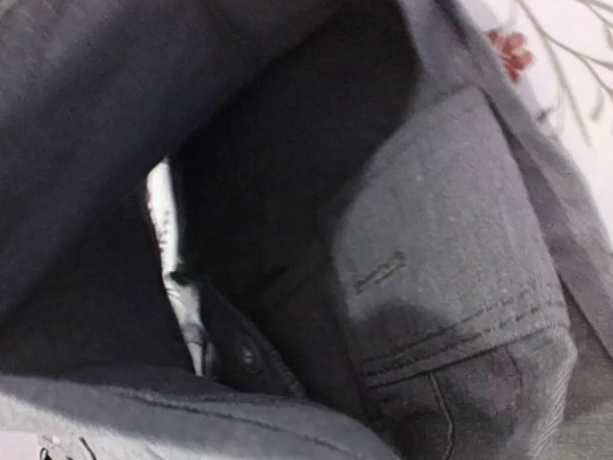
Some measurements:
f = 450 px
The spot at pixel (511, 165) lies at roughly 83 millimetres from the camera.
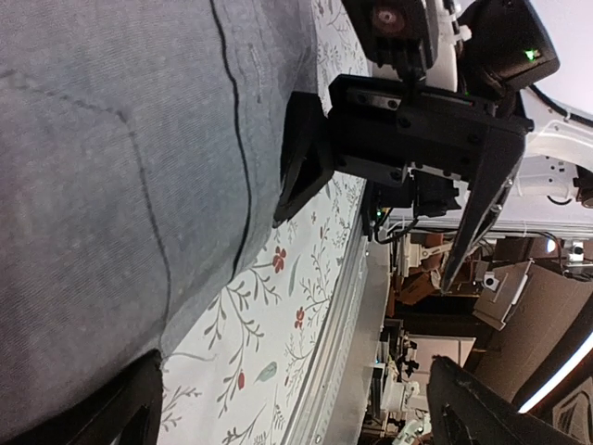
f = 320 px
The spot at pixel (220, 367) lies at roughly 138 millimetres from the camera.
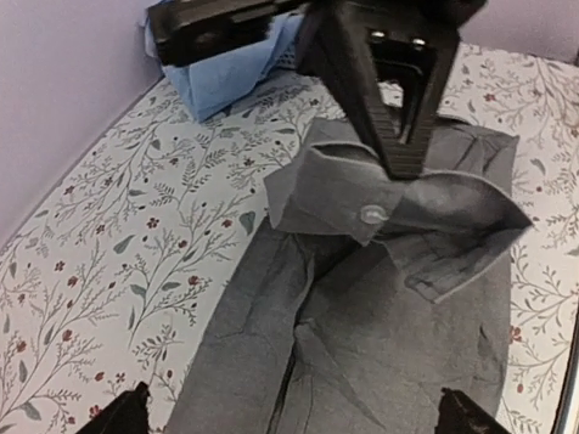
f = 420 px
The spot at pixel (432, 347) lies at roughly 318 millimetres from the camera.
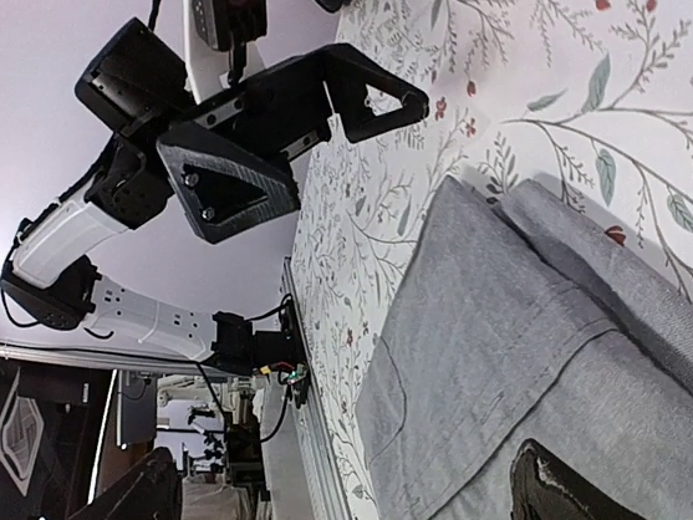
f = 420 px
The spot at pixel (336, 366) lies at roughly 472 millimetres from the camera.
